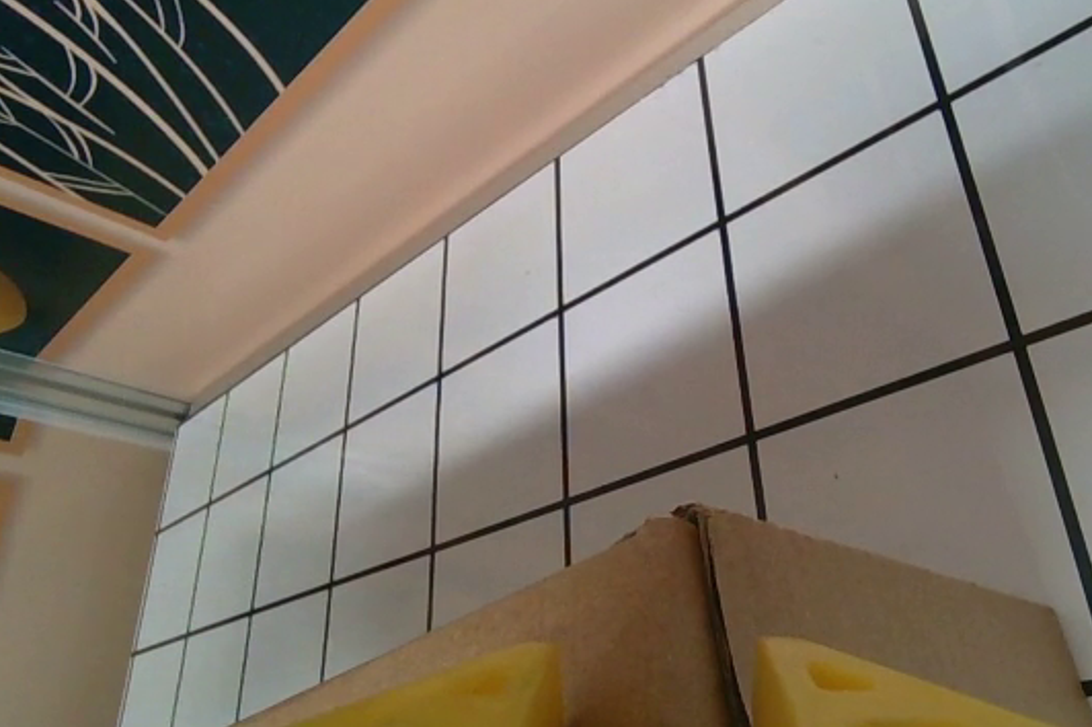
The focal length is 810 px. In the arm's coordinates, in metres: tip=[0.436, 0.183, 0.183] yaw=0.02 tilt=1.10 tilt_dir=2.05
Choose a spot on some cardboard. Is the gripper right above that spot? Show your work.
Cardboard: at (645, 619)
Where the gripper would land: (659, 685)
Gap right in the picture ≈ -0.002 m
Gap up in the picture ≈ 0.007 m
Picture right, in the arm's axes = (cos(yaw), sin(yaw)) = (cos(0.02), sin(0.02)) = (1.000, 0.020)
Picture up, in the arm's axes = (-sin(yaw), cos(yaw)) = (-0.020, 1.000)
Move = gap right · picture right + gap up · picture up = -0.002 · (1.000, 0.020) + 0.007 · (-0.020, 1.000) = (-0.002, 0.007) m
Target = tip + move = (0.436, 0.183) + (-0.002, 0.007) = (0.434, 0.190) m
Length of the move = √((-0.002)² + 0.007²) = 0.007 m
Lined up (within 0.02 m)? 0.007 < 0.02, so yes
